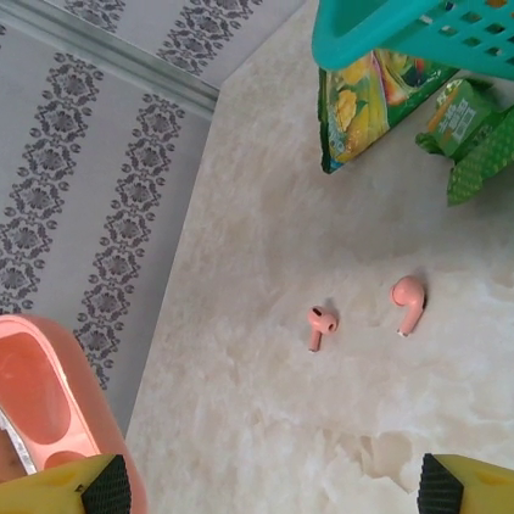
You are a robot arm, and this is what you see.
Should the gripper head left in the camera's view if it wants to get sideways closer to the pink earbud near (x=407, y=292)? no
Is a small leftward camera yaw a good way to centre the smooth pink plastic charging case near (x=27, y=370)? yes
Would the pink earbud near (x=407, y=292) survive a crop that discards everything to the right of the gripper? no
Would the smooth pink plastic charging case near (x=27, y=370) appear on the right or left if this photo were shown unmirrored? left
